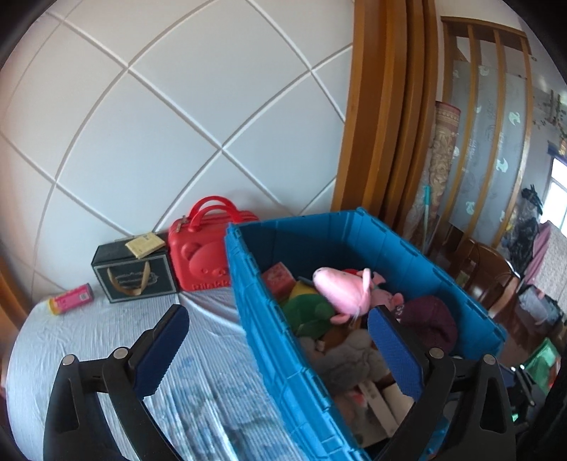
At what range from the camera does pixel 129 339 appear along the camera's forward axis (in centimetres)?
51.0

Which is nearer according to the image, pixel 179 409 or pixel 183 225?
pixel 179 409

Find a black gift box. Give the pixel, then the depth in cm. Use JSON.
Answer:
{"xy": [134, 277], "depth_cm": 59.3}

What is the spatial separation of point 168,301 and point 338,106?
0.961 m

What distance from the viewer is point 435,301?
0.314 meters

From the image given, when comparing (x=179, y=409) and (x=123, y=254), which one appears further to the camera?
(x=123, y=254)

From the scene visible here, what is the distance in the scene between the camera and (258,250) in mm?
580

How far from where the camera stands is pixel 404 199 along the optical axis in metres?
0.953

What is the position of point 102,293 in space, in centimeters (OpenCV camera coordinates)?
(-68.8, 20.0, 62.6)

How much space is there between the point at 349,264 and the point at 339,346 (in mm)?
418

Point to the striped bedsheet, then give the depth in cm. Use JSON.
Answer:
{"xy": [198, 372], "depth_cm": 47.7}

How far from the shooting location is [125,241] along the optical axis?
61.7 centimetres

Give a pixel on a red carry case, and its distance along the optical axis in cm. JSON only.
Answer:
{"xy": [198, 255], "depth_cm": 61.6}

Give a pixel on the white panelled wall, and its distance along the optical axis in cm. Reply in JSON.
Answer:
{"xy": [177, 124], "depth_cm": 54.0}

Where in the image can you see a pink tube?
(71,300)

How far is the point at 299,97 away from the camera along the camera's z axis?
2.124 ft

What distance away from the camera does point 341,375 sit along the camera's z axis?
0.272 metres

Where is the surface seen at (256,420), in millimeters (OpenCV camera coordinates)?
(-54, 419, 385)

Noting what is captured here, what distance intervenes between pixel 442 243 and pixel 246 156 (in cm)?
153.5

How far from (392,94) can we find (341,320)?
2.586ft

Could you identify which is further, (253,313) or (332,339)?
(332,339)

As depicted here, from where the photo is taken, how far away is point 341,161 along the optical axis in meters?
0.777

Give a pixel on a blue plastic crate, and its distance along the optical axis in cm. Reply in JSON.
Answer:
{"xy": [247, 283], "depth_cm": 37.5}
